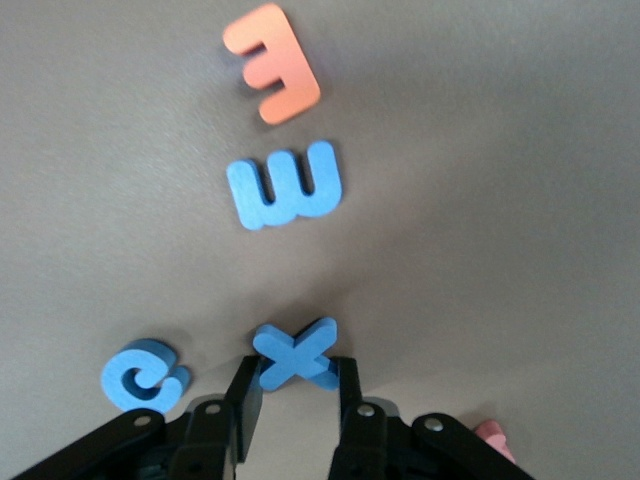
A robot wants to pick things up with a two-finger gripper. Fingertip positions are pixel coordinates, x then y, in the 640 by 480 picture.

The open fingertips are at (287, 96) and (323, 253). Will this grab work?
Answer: No

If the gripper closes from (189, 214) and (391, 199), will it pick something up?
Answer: Yes

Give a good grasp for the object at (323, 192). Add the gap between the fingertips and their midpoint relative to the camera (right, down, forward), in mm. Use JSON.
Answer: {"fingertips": [[208, 220], [365, 135]], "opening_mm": 63, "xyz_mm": [-13, -23, 135]}

